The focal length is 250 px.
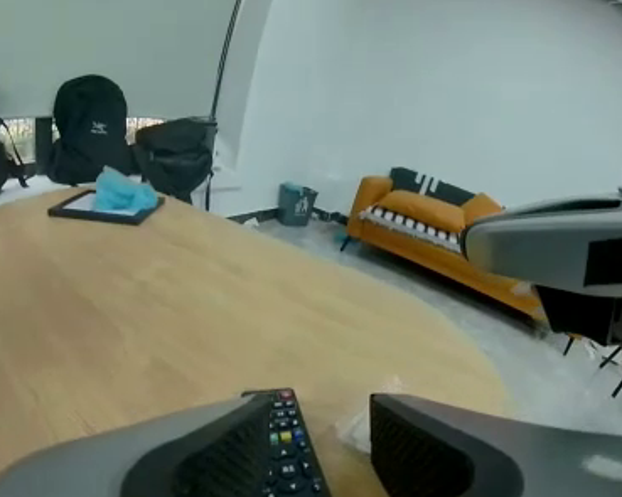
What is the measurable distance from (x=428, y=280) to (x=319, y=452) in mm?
1752

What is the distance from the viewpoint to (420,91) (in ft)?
5.92

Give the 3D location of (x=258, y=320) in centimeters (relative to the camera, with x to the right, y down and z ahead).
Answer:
(-6.1, 8.4, 28.4)

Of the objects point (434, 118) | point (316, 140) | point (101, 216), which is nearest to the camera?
point (101, 216)

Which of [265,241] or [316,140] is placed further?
[316,140]

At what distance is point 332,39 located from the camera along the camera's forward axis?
1689mm

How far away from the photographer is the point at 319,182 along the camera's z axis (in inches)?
92.98

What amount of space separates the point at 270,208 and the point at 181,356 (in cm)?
181.9

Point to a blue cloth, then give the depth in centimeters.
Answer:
[112, 204], 44.2 centimeters

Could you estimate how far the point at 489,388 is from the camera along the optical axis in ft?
0.82

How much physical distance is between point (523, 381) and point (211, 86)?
2.36 m

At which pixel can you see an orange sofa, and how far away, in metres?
[430,228], 1.450 metres

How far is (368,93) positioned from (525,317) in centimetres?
219.0

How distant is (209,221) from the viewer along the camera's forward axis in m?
0.52

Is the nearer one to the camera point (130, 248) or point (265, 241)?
point (130, 248)

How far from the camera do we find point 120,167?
893 mm

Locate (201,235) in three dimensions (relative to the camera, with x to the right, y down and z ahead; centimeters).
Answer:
(-20.5, -2.8, 45.7)

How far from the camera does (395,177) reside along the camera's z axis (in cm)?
203.8

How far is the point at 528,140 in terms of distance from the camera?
152.9 cm
